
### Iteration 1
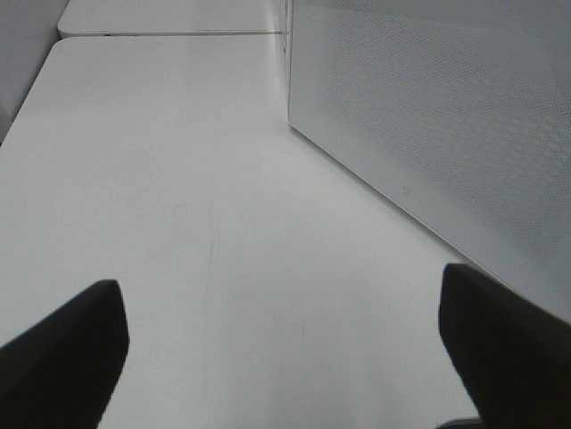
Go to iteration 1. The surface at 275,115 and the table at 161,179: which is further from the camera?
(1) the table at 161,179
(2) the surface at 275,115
(2) the surface at 275,115
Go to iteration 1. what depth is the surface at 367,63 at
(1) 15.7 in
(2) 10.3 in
(1) 15.7 in

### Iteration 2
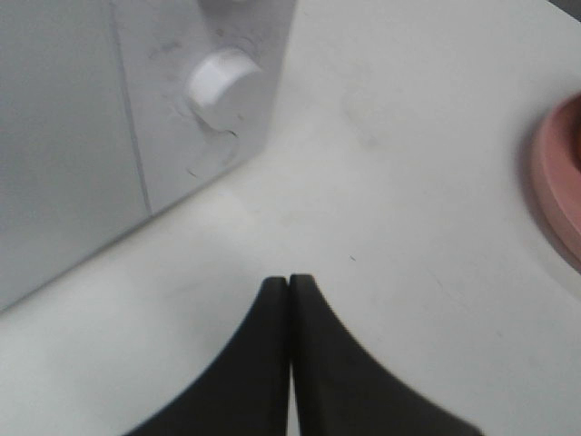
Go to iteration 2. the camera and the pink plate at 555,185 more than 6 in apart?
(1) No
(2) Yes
(2) Yes
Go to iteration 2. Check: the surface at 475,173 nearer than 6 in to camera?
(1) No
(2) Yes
(1) No
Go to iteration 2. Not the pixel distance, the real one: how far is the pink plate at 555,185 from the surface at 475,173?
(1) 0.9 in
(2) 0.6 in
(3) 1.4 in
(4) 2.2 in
(4) 2.2 in
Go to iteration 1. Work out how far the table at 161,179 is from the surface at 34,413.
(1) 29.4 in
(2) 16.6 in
(2) 16.6 in
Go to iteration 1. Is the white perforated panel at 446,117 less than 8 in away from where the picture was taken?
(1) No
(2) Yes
(1) No
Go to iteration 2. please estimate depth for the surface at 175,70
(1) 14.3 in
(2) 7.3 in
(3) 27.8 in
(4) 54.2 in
(2) 7.3 in
